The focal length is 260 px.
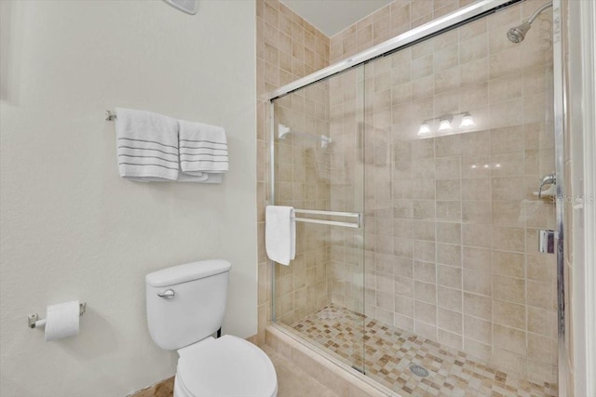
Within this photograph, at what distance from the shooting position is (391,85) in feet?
5.80

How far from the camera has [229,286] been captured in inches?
63.1

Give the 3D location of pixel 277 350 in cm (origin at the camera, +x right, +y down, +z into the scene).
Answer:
(-13, 100, 171)

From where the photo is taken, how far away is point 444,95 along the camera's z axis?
1685 mm

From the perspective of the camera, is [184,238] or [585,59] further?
[184,238]

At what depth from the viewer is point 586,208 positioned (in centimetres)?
54

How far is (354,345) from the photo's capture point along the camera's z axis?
1.53 metres

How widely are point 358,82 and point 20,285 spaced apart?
1775mm

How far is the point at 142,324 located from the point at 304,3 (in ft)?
7.58

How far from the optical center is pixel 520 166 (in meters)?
1.42

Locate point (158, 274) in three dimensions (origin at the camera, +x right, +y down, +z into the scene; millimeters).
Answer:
(-650, 357, 1211)

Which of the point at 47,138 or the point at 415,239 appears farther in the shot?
the point at 415,239

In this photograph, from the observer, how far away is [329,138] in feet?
5.58

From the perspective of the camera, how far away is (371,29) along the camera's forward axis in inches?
81.3

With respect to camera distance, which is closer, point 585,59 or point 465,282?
point 585,59

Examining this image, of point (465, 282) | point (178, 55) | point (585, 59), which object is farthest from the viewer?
point (465, 282)

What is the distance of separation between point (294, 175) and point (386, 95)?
0.86 m

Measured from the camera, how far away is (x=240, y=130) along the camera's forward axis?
1648mm

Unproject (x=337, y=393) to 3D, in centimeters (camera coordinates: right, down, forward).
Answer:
(21, 103, 136)

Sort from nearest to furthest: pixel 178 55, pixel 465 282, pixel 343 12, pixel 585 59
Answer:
pixel 585 59
pixel 178 55
pixel 465 282
pixel 343 12

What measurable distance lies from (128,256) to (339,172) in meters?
1.22

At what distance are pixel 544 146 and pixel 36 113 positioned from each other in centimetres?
226

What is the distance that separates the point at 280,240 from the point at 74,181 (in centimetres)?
106
